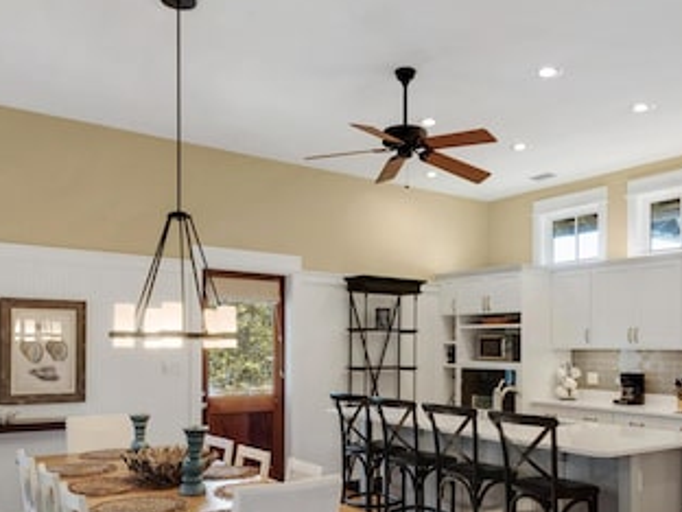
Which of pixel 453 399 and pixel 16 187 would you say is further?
pixel 453 399

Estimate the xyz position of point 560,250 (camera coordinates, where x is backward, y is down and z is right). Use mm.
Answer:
(-7032, -37, 2225)

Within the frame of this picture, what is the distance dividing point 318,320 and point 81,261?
214 cm

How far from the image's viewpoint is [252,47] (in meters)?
4.07

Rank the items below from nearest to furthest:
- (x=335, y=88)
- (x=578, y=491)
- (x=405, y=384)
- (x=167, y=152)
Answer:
1. (x=578, y=491)
2. (x=335, y=88)
3. (x=167, y=152)
4. (x=405, y=384)

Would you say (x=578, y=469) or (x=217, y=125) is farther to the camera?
(x=217, y=125)

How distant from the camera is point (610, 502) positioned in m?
3.60

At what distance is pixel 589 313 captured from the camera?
20.6 ft

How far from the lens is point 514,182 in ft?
23.0

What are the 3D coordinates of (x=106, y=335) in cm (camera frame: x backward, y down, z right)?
(-539, 63, -180)

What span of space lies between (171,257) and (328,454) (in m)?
2.30

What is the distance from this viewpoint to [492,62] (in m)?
4.21

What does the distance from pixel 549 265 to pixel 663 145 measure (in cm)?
147

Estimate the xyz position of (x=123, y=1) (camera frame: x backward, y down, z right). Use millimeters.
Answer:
(-3591, -1211, -1046)

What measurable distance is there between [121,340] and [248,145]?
2.75m

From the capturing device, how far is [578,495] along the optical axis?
346 cm

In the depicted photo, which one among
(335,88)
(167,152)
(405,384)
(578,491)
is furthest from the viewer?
(405,384)

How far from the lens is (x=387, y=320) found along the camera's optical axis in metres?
6.88

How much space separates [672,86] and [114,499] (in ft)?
13.2

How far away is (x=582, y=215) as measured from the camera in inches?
269

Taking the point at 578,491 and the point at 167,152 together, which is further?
the point at 167,152

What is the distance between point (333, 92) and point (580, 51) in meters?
1.56

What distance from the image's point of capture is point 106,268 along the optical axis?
17.8 feet
